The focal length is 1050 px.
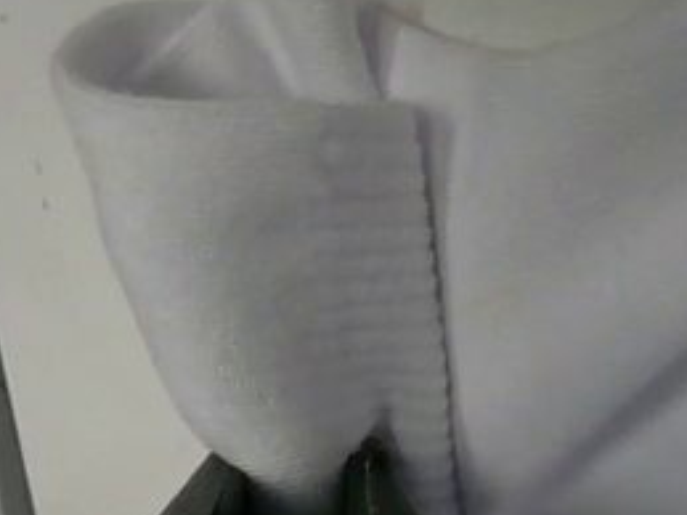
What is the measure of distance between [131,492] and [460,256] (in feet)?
0.38

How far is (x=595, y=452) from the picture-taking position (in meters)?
0.13

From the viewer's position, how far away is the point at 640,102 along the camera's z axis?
0.12m

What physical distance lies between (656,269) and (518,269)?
0.74 inches

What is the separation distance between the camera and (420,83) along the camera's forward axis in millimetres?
136

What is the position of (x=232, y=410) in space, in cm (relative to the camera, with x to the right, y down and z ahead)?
(-1.5, 2.0, 13.7)

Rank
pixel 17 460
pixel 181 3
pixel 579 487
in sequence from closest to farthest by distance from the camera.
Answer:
1. pixel 579 487
2. pixel 181 3
3. pixel 17 460

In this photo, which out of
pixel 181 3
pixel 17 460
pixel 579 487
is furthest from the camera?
pixel 17 460

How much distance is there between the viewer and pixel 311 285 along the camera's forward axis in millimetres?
137

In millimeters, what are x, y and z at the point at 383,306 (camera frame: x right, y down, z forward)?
(5, 7, 140)

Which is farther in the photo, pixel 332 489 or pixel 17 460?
pixel 17 460

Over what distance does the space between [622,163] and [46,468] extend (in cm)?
17.5

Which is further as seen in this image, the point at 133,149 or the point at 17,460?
the point at 17,460

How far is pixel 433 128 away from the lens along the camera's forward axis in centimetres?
13.6

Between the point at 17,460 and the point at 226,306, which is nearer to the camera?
the point at 226,306

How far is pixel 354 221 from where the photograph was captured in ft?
0.45

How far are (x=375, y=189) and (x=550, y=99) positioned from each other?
2.6 centimetres

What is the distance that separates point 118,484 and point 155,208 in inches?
4.31

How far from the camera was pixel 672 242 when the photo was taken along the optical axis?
0.12 meters

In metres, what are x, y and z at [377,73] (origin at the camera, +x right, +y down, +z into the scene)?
(0.005, -0.024, 0.140)

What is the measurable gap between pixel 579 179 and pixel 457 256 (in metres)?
0.02

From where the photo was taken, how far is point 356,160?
13.6cm

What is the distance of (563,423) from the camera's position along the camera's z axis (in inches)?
5.16
